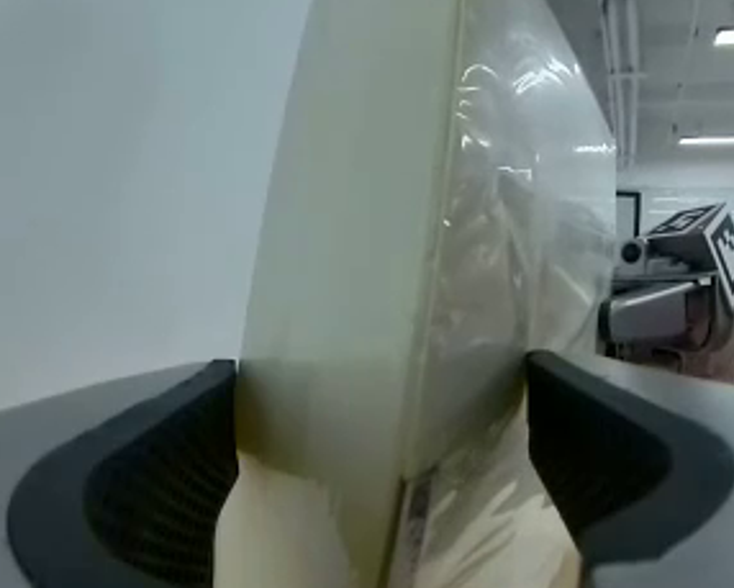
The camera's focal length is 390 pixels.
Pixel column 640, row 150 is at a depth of 4524 mm.
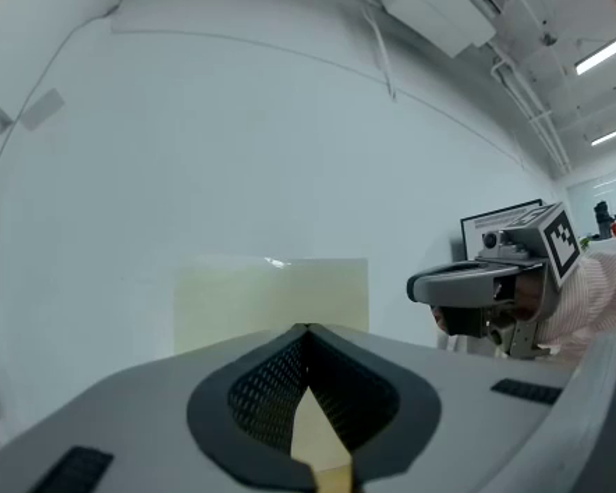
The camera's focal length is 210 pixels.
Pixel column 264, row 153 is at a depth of 756 mm.
